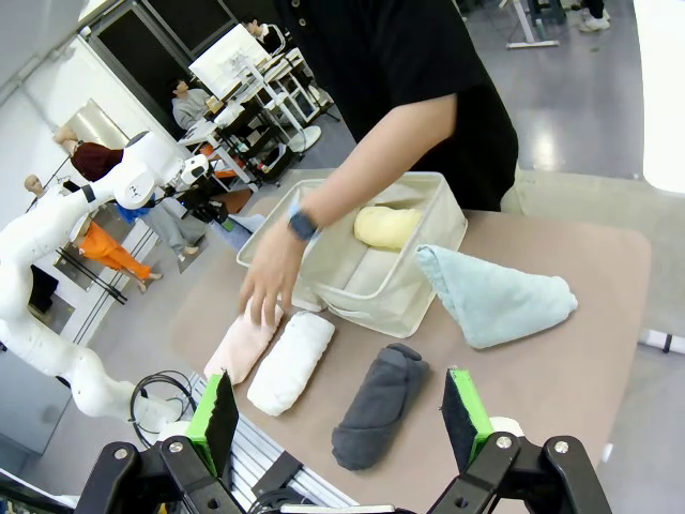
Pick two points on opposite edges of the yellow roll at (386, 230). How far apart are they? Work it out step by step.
Actual size ≈ 8.2 cm
Opposite edges: (385, 247), (388, 208)
Size in pixels = √((388 - 385)² + (247 - 208)²) = 39 px
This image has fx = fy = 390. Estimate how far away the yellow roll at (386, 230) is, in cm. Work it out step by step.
Distance from the camera = focal length × actual size / size in pixels = 390 × 8.2 / 39 = 82.0 cm
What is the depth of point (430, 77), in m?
0.525
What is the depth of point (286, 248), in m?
0.614
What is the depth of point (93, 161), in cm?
260.3
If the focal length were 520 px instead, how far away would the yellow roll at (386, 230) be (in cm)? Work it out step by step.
Distance from the camera = focal length × actual size / size in pixels = 520 × 8.2 / 39 = 109.3 cm
